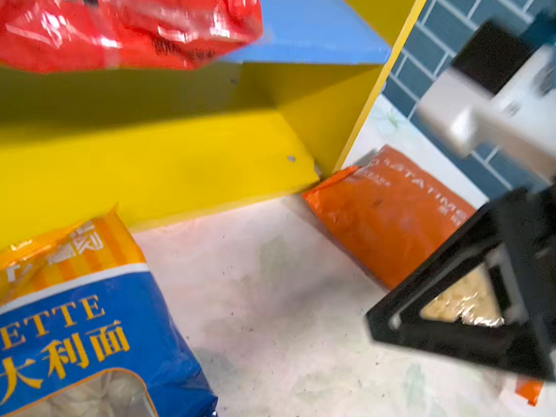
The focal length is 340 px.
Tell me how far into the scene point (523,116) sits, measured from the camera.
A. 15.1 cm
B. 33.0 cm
A
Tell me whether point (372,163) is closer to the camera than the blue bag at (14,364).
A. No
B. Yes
A
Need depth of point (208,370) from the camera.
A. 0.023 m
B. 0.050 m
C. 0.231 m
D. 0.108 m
C
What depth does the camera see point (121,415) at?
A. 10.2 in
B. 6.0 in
B
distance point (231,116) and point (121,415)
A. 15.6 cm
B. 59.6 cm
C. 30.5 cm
C
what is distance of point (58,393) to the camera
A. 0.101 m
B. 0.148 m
B
